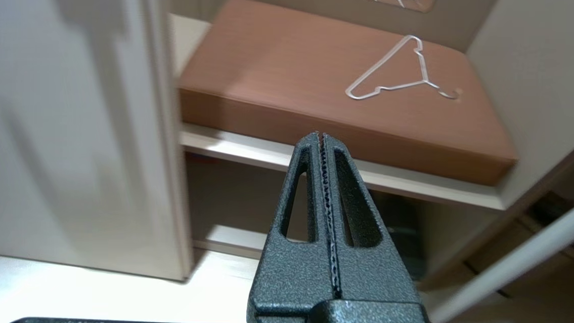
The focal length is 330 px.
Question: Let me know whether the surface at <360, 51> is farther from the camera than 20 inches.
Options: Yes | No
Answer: Yes

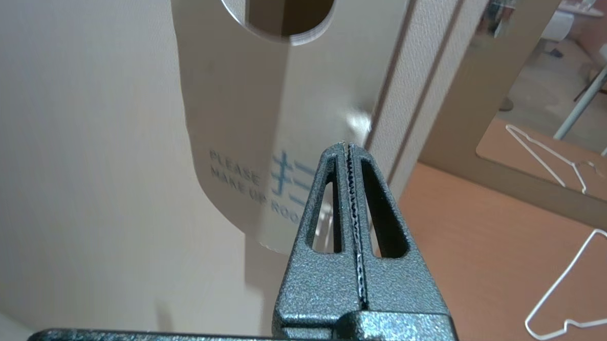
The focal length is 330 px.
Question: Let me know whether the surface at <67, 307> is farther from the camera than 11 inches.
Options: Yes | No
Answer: Yes

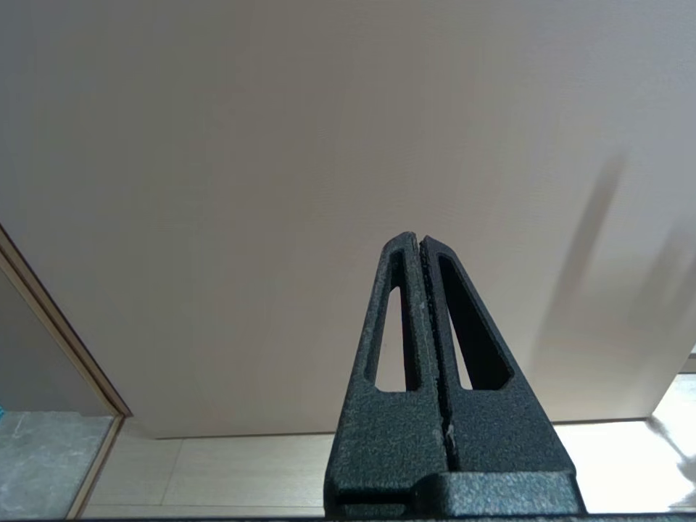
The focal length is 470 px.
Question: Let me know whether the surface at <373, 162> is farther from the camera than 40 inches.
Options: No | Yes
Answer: No

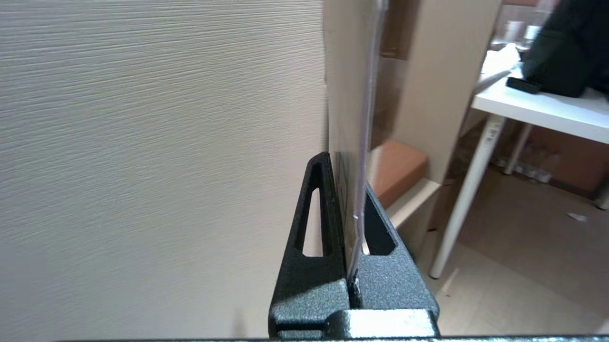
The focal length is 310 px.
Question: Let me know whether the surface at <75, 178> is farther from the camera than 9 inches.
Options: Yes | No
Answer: No

